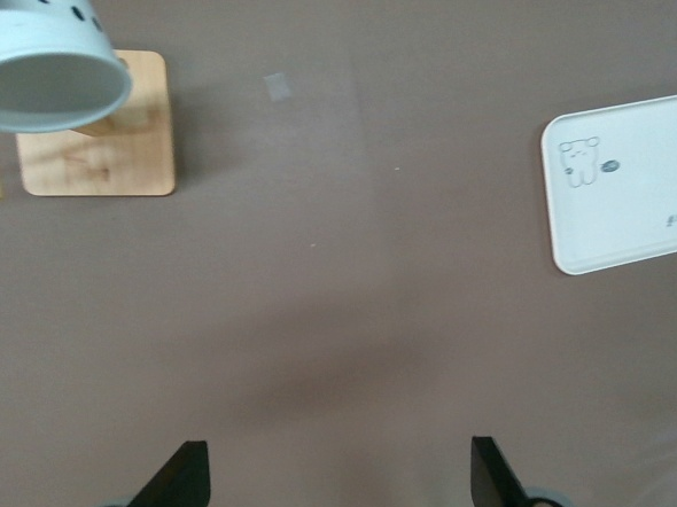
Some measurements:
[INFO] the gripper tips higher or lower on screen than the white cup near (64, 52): Lower
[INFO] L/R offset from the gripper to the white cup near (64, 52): Left by 0.164 m
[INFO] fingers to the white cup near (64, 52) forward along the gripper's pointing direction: 0.103 m
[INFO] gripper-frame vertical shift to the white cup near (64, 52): Up by 0.184 m
